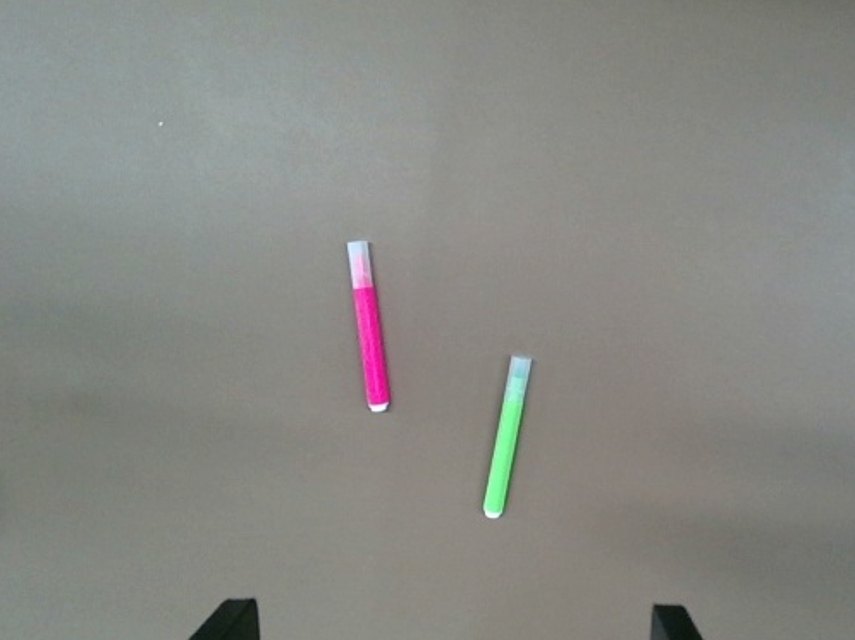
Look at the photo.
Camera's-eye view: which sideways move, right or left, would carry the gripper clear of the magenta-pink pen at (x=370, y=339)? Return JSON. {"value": "right"}
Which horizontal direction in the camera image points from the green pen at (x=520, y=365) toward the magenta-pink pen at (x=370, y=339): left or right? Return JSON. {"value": "left"}
